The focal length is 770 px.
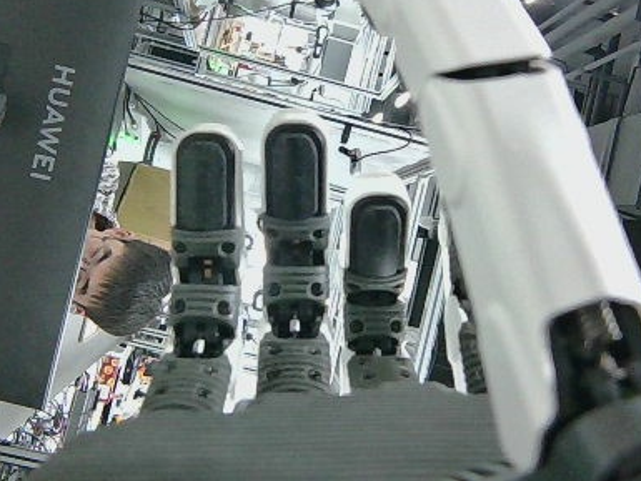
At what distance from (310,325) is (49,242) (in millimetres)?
550

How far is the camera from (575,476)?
7.6 centimetres

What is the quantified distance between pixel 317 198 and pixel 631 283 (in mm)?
126

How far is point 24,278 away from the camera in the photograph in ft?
2.29

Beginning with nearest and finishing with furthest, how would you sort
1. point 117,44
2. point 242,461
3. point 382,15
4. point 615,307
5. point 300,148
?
point 615,307
point 242,461
point 382,15
point 300,148
point 117,44

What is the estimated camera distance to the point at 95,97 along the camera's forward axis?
691 millimetres

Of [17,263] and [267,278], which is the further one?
[17,263]

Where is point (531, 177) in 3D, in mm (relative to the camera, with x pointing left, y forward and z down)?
(-24, 87, -7)

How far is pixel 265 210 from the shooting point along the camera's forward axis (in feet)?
0.69

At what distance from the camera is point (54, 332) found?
2.294ft

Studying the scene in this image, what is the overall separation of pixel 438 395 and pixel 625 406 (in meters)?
0.05

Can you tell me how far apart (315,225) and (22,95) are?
22.35 inches

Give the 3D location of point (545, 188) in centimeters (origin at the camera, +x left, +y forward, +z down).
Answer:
(-2.5, 8.6, -0.6)

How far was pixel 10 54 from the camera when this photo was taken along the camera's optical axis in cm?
68.6

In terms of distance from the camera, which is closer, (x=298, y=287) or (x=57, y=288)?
(x=298, y=287)

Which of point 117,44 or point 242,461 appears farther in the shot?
point 117,44

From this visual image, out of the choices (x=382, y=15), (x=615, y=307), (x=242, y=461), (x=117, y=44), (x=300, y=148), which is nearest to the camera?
(x=615, y=307)

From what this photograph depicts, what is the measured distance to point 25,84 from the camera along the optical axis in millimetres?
688

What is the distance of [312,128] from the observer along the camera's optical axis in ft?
0.66

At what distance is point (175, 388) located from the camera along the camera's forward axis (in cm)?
17.0

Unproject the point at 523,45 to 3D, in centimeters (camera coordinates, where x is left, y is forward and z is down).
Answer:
(-2.6, 9.8, -2.5)

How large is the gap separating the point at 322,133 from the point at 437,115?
10.4 centimetres
